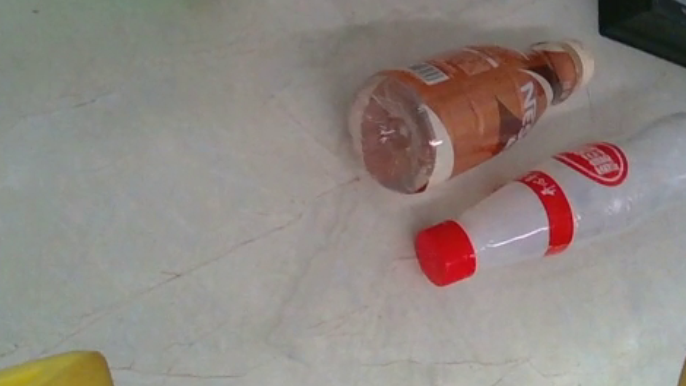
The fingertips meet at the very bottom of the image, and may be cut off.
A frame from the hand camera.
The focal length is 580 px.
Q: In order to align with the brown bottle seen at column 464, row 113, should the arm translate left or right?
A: right
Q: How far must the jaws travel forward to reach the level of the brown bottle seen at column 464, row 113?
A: roughly 0.16 metres
